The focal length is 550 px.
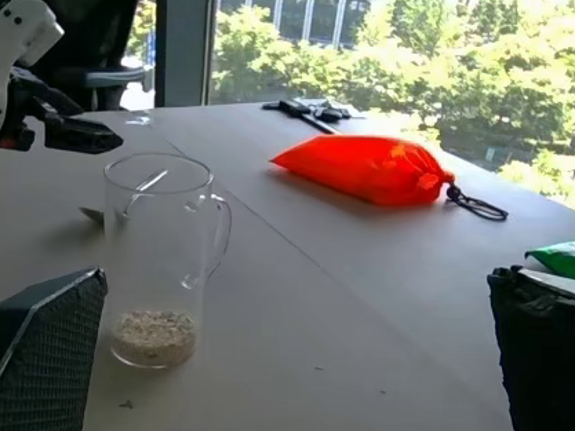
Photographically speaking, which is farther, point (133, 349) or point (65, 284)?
point (133, 349)

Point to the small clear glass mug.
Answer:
(166,259)

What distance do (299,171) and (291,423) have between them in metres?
0.39

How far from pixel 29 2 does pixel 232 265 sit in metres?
0.26

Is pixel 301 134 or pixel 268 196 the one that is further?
pixel 301 134

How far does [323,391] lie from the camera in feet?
1.15

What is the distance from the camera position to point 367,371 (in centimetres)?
37.4

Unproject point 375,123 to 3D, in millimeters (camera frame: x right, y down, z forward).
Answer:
(145, -151, 925)

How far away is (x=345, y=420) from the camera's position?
329 millimetres

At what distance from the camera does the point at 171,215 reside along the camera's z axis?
0.32 metres

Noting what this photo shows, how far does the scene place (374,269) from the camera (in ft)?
1.64

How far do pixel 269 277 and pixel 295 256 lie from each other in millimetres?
48

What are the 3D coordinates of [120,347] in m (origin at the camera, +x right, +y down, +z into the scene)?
(-0.110, 0.088, 0.349)

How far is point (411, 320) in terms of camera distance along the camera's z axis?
1.427ft

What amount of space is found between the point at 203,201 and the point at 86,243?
19.0cm

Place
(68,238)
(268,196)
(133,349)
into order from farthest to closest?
(268,196) → (68,238) → (133,349)

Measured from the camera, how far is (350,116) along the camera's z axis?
0.93m

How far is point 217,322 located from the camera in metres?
0.40
